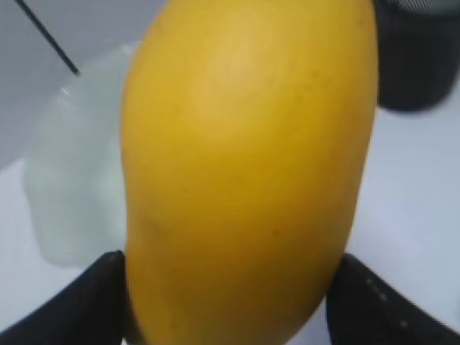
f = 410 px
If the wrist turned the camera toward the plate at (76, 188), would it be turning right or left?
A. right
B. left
B.
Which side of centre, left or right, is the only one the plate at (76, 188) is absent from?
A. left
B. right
B.
